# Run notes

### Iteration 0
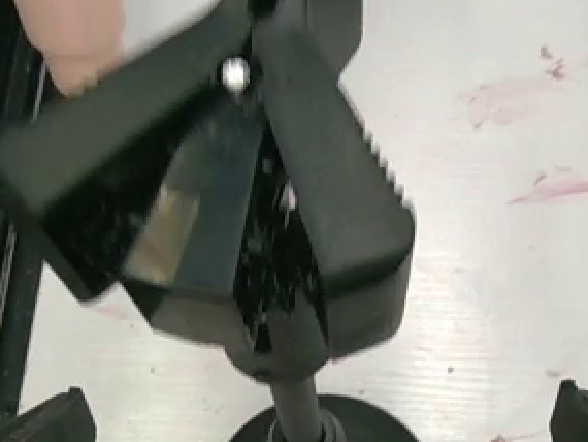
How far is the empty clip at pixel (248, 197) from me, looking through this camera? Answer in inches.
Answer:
3.8 inches
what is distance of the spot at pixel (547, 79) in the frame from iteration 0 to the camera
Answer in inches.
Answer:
18.6 inches

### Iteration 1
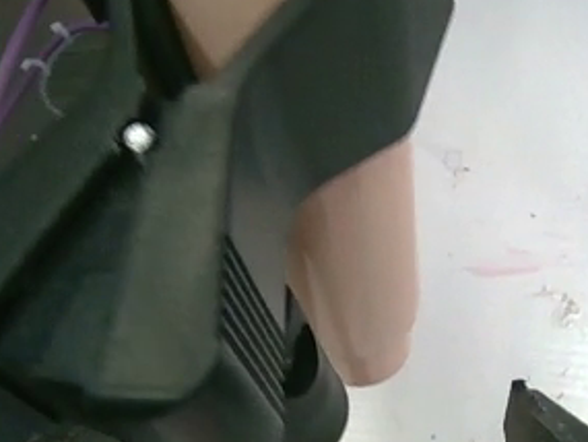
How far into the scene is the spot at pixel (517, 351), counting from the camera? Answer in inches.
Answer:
15.1 inches
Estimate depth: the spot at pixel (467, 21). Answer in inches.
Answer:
20.3 inches
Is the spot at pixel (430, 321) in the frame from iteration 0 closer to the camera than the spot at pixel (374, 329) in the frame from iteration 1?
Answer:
No
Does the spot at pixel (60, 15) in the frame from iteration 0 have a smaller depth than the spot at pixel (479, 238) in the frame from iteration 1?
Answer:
Yes
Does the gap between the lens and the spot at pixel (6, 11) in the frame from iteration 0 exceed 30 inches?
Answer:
No
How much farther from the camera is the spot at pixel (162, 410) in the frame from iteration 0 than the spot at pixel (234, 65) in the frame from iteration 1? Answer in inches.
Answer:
11.9 inches
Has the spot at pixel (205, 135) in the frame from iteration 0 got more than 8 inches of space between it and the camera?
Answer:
No
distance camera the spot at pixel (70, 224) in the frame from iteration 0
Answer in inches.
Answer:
3.9 inches
